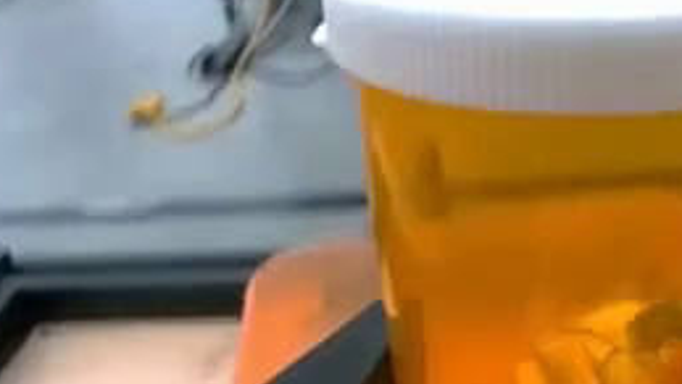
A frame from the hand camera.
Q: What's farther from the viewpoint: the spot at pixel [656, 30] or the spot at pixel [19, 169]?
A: The spot at pixel [19, 169].
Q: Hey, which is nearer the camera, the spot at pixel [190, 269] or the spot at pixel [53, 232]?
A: The spot at pixel [190, 269].
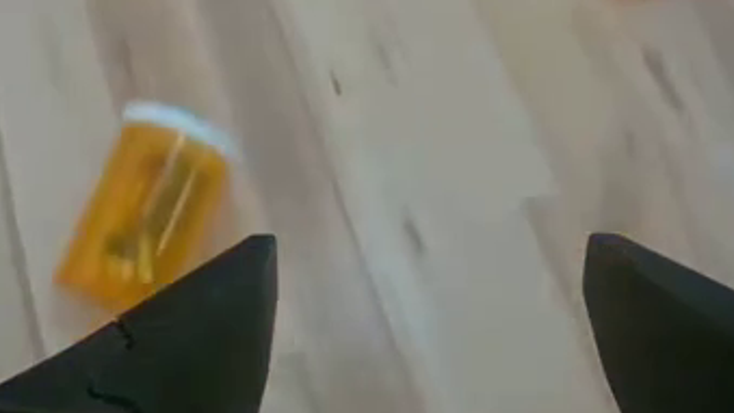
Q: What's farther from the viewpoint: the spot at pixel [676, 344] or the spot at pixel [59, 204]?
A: The spot at pixel [59, 204].
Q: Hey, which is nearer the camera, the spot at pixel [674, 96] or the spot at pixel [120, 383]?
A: The spot at pixel [120, 383].
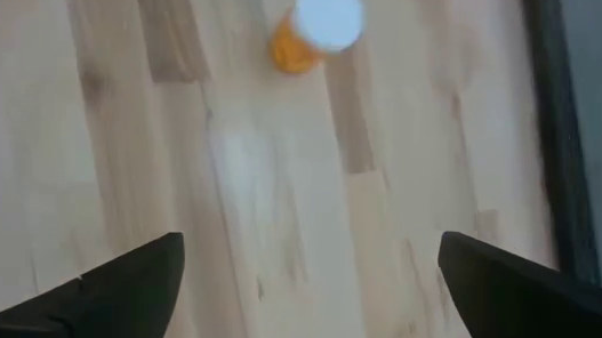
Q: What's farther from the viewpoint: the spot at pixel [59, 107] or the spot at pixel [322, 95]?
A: The spot at pixel [322, 95].
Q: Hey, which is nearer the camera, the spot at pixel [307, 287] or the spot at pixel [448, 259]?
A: The spot at pixel [448, 259].
